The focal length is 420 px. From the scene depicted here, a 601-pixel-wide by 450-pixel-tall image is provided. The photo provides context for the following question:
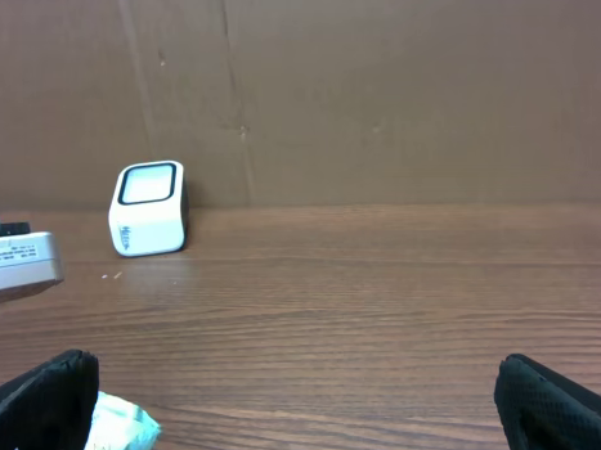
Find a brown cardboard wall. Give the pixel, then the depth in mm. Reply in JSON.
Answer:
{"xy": [406, 95], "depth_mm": 552}

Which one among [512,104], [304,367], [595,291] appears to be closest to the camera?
[304,367]

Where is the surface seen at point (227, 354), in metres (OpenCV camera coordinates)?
(-0.064, 0.113, 0.365)

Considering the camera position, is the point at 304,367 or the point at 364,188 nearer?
the point at 304,367

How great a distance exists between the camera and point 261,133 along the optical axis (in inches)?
23.65

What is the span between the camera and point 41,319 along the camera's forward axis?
16.91 inches

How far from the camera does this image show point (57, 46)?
0.585m

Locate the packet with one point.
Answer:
(120, 426)

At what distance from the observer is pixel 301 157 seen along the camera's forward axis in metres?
0.609

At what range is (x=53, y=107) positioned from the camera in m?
0.628

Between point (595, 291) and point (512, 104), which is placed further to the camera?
point (512, 104)

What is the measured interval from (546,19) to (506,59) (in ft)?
0.192

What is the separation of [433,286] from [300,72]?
32.5 centimetres

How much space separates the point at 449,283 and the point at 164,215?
0.340 m

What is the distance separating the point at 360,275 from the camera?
46.0cm

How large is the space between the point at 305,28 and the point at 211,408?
453 mm

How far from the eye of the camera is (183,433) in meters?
0.296

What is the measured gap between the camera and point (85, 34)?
57.0 cm

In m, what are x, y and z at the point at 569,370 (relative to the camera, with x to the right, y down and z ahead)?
(0.207, 0.112, 0.320)

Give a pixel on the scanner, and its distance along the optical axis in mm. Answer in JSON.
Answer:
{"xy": [149, 206], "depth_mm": 517}
